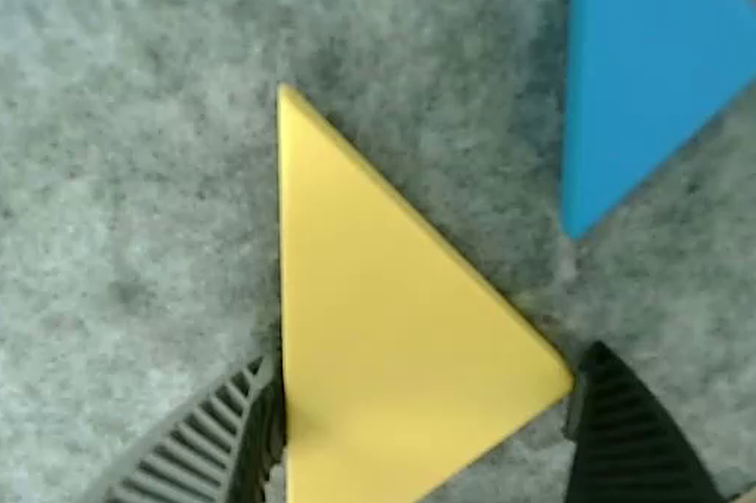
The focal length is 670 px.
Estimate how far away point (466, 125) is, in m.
0.09
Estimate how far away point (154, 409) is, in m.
0.12
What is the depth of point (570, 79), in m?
0.09
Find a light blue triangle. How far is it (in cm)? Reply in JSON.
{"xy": [641, 58], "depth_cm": 8.5}
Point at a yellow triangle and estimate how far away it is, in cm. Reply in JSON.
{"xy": [375, 354], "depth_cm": 11.1}
